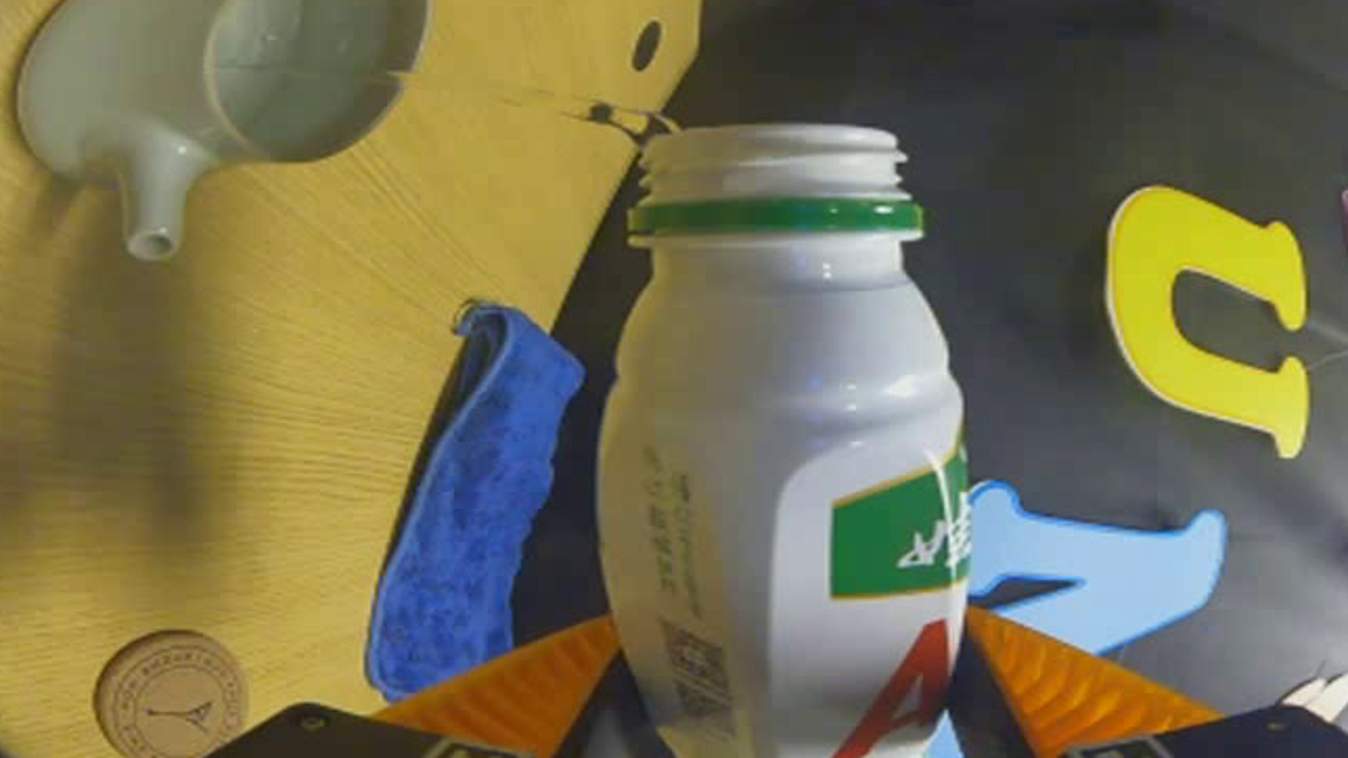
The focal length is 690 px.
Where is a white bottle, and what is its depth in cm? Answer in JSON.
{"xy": [783, 413], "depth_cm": 8.2}
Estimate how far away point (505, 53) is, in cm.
24.3
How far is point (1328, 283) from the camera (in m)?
0.60
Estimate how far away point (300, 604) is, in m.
0.20
